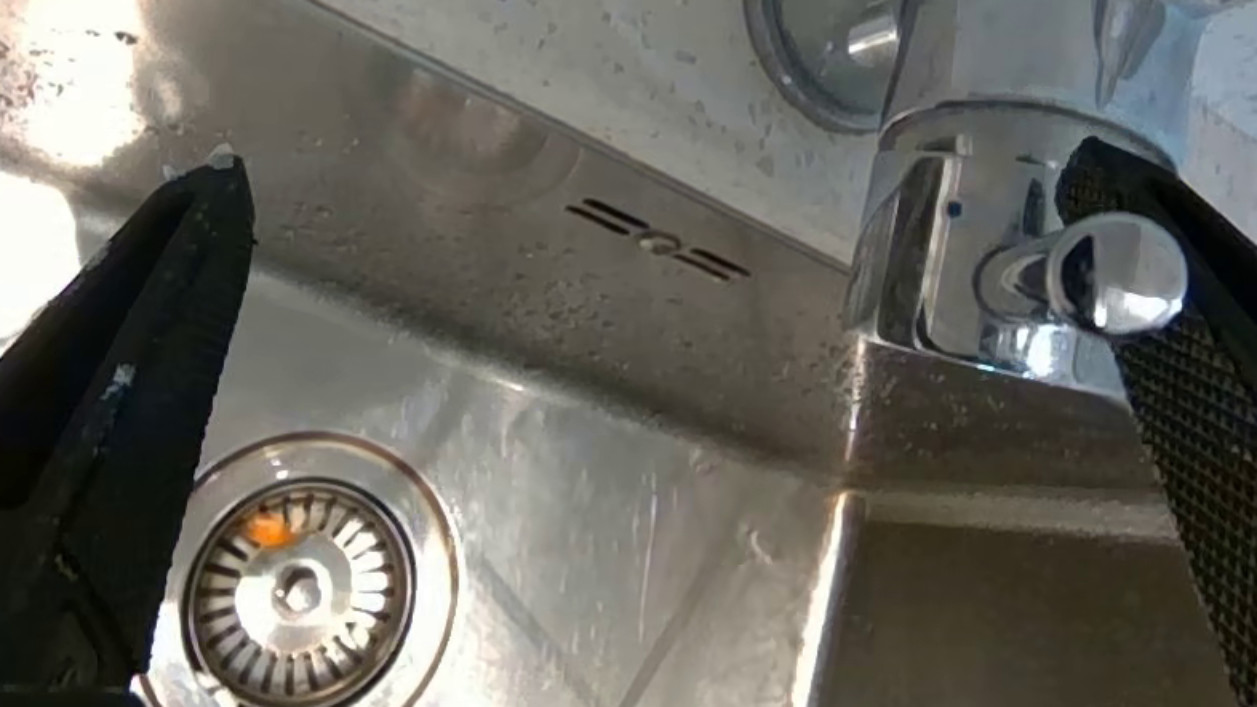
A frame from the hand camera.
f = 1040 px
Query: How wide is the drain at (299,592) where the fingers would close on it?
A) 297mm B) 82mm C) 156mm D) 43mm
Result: B)
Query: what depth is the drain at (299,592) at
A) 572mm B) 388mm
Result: B)
